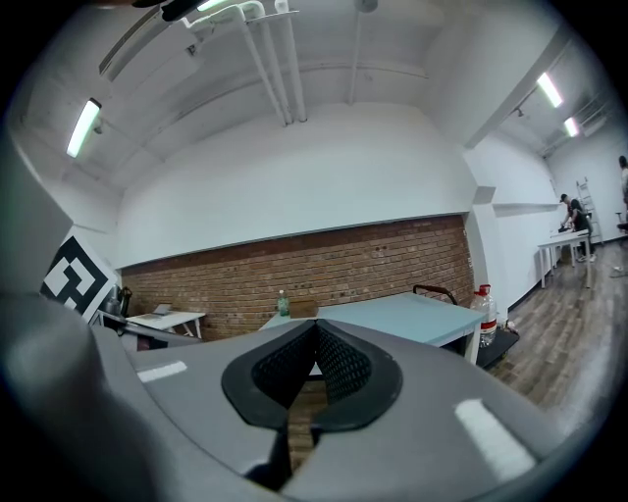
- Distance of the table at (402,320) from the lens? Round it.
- 0.7 m.
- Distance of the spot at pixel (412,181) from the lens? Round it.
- 1.2 m.
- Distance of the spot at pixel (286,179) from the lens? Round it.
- 1.3 m.
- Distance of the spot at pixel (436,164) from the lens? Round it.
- 1.2 m.
